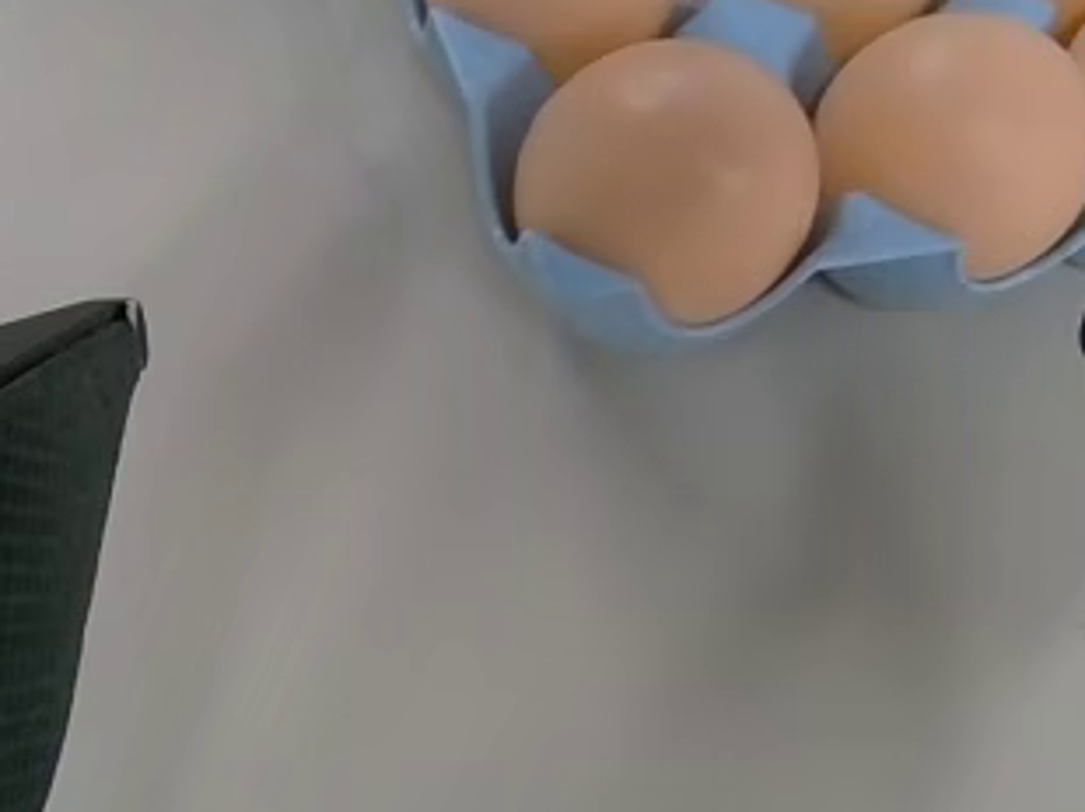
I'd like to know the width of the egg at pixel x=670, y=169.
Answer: Around 40 mm, I'd say.
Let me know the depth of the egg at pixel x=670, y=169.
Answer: 179 mm.
